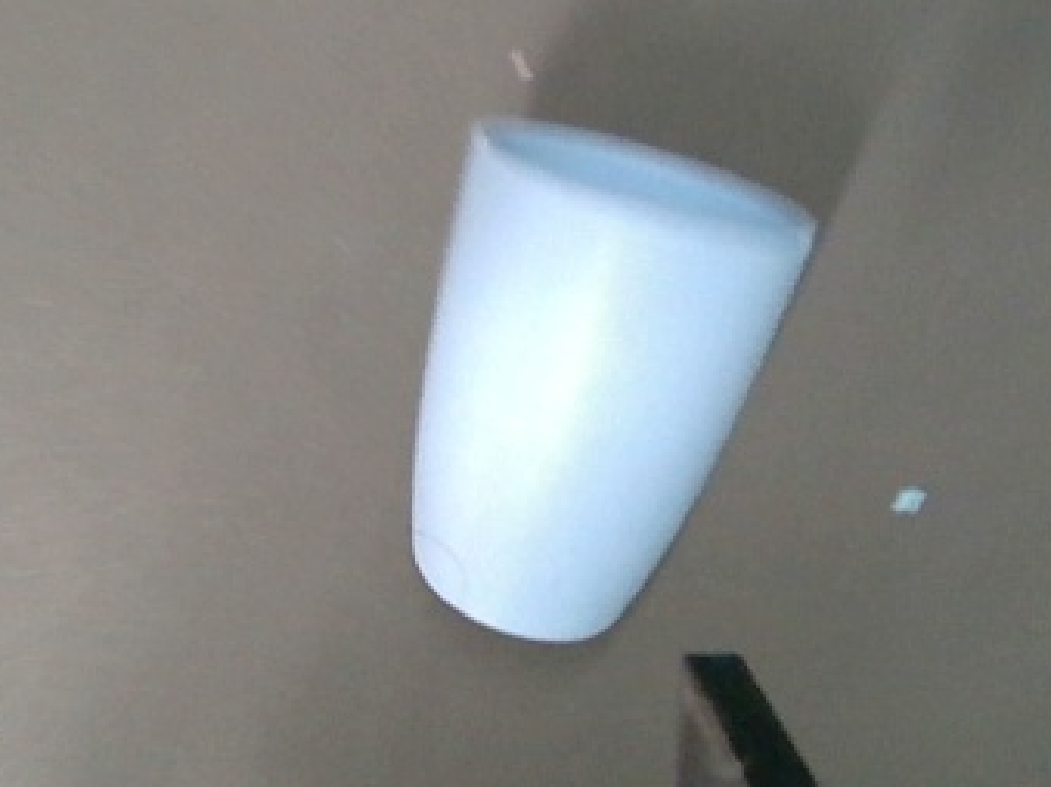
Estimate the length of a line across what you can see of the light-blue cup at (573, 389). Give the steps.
True span ≈ 6.9 cm
Opposite edges: (433, 346), (727, 436)
Span in the image = √((727 − 433)² + (436 − 346)²) = 307 px
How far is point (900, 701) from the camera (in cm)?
33.4
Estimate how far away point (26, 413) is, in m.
0.333
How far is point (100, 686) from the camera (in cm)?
34.7
